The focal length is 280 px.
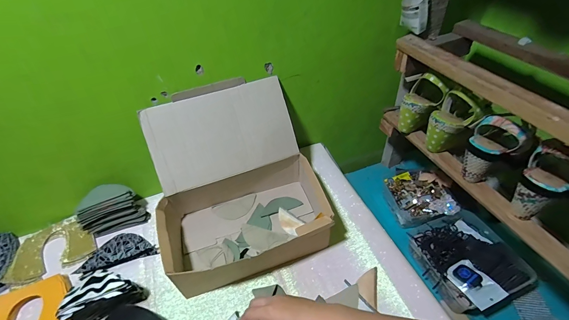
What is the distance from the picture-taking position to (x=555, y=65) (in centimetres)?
48.9

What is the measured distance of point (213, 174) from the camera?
24.93 inches

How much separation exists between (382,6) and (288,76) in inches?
10.36

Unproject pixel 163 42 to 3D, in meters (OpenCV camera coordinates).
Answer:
(-0.228, -0.222, 0.530)

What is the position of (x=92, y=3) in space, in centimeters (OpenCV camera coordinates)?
(-31.6, -25.8, 46.3)

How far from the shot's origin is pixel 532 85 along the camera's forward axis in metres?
0.698

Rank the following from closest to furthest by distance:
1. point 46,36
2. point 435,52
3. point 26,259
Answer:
point 46,36 → point 435,52 → point 26,259

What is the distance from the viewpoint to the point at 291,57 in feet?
2.107

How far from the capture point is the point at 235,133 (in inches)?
24.94

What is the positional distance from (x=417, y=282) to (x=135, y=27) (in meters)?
0.699

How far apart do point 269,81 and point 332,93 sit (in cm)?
20.3

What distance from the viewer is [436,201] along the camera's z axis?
72.9 cm

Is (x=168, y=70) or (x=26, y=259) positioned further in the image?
(x=26, y=259)

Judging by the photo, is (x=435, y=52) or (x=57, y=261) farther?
(x=57, y=261)

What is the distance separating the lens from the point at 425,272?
65.1 cm

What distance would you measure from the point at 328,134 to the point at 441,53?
35.7 cm

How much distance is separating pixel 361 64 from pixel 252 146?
35.4cm

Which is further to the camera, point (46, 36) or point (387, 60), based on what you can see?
point (387, 60)

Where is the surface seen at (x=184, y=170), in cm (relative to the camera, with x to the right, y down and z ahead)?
(-21.9, 2.3, 61.6)

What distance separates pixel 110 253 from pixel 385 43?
80.1 centimetres

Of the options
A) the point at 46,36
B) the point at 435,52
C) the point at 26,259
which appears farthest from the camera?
the point at 26,259

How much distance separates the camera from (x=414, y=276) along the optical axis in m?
0.544

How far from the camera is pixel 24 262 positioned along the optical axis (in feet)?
2.007
